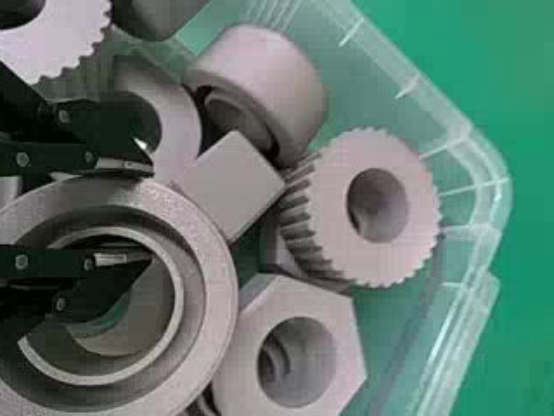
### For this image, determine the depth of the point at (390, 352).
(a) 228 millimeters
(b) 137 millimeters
(a) 228 millimeters

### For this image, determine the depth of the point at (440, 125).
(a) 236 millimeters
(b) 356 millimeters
(a) 236 millimeters

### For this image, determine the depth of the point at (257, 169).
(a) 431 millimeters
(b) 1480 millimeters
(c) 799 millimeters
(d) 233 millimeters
(d) 233 millimeters

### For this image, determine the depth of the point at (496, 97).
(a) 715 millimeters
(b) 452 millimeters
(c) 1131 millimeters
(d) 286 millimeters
(b) 452 millimeters

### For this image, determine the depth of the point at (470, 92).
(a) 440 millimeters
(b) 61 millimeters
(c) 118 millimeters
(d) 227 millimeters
(a) 440 millimeters

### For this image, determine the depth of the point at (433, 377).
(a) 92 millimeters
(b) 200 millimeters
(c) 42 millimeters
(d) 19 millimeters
(b) 200 millimeters

